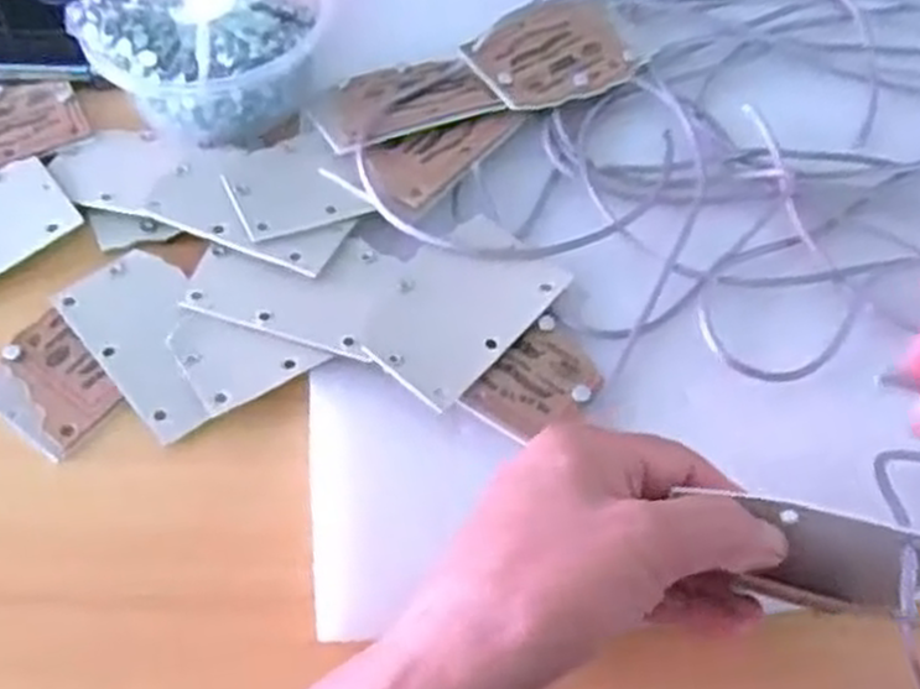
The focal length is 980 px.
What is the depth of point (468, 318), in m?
0.389
